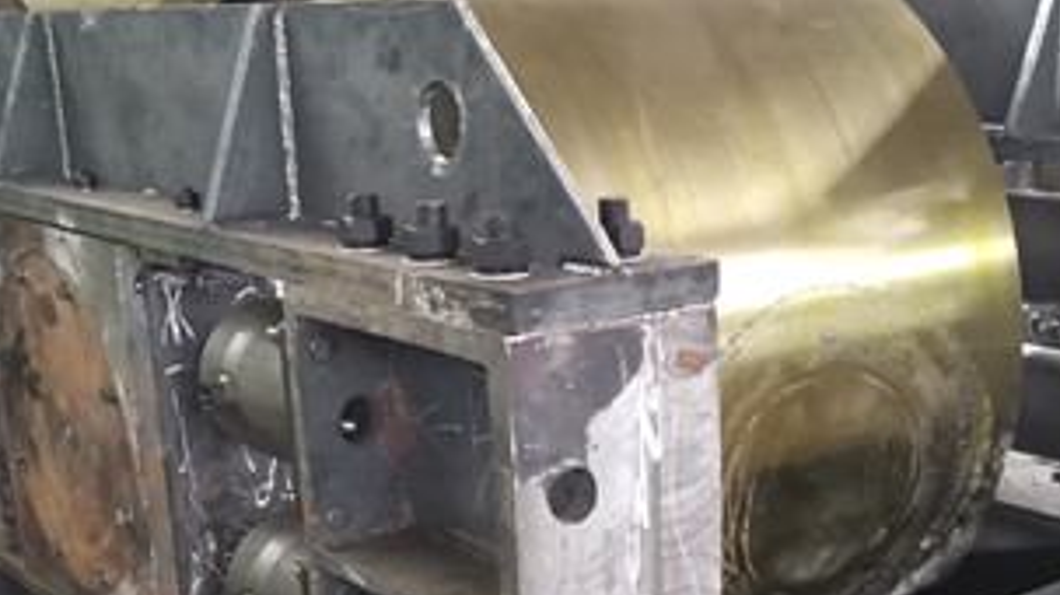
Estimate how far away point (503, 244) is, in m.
1.556
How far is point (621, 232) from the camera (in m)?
1.657
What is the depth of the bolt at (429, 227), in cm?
167.7
